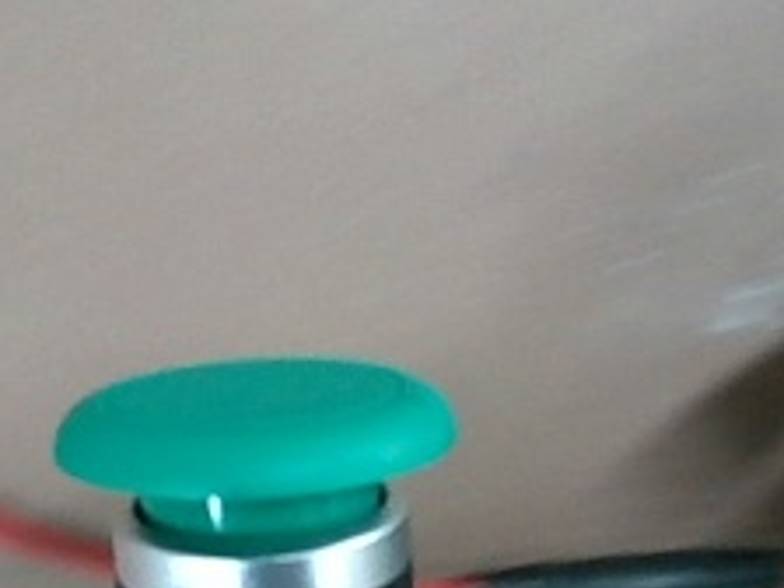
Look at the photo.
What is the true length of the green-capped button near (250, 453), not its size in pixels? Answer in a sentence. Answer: The longest measurement of the green-capped button near (250, 453) is around 4 cm.
